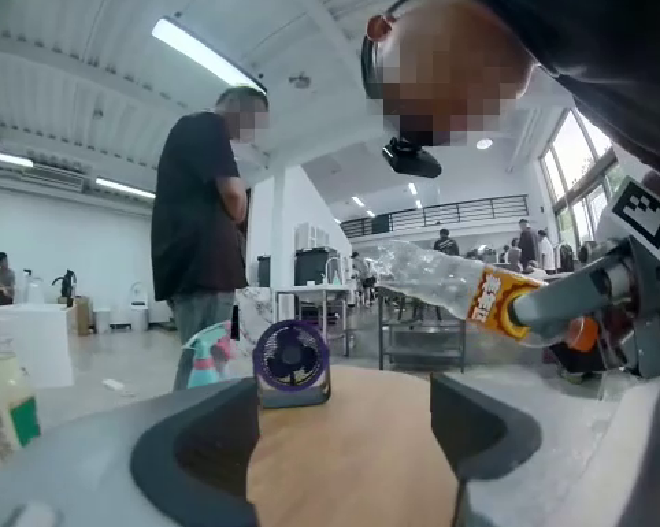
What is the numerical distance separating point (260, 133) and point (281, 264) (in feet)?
6.064

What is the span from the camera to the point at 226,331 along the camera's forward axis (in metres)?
0.321

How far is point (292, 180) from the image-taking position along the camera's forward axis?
9.707ft

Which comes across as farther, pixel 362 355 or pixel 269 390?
pixel 362 355

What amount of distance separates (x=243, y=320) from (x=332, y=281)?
112.0 cm

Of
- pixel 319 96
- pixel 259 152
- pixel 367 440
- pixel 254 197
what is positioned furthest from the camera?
pixel 254 197

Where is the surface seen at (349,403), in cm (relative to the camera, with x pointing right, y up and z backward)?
(4.1, -30.6, -39.5)

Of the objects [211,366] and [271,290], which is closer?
[211,366]

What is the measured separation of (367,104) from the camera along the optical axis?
2.116 metres

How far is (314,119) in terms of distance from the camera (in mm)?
2376

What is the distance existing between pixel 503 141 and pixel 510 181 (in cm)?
137.8

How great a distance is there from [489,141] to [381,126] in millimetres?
5281

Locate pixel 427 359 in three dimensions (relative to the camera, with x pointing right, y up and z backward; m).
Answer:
(0.912, -0.895, -1.694)

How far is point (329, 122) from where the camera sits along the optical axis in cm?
242.1

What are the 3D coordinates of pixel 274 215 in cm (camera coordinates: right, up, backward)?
(-76.3, 66.2, -278.9)

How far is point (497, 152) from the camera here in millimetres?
4995

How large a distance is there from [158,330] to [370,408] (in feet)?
15.294

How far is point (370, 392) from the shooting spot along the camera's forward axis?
43.8 cm

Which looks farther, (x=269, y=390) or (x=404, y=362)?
(x=404, y=362)

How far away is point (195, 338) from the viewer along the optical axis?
27.3cm

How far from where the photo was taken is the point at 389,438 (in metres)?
0.264

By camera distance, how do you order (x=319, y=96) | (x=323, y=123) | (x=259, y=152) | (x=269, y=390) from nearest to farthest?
(x=269, y=390), (x=319, y=96), (x=323, y=123), (x=259, y=152)

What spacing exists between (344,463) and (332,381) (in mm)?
300
